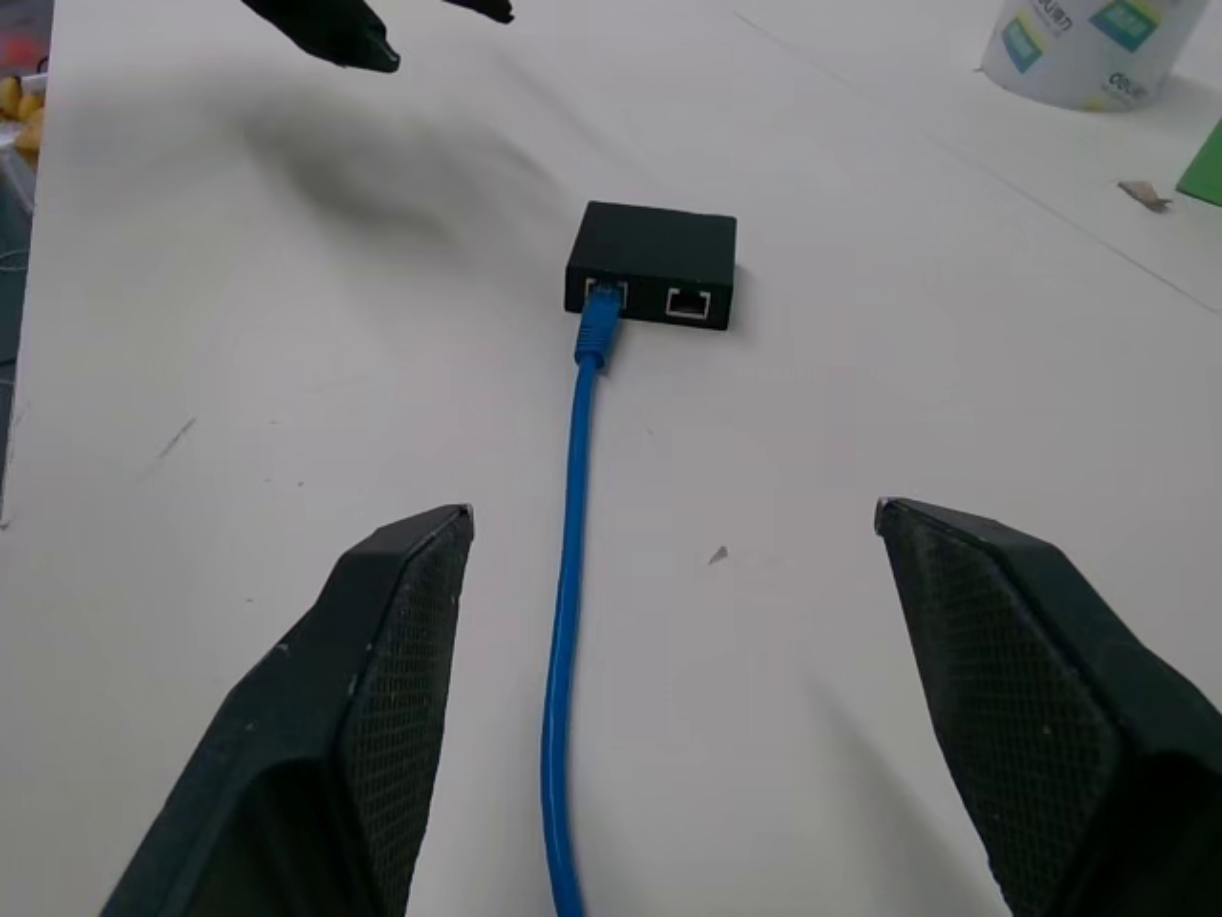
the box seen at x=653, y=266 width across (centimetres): 5.4
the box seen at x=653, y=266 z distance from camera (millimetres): 246
